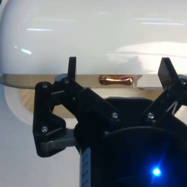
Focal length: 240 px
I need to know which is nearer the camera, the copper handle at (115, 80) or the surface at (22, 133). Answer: copper handle at (115, 80)
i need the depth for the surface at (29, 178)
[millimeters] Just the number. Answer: 615
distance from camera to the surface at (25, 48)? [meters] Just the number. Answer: 0.286
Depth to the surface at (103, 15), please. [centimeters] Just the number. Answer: 29.2
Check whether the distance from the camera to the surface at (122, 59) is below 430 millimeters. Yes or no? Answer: Yes
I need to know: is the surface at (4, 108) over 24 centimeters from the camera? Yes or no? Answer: Yes
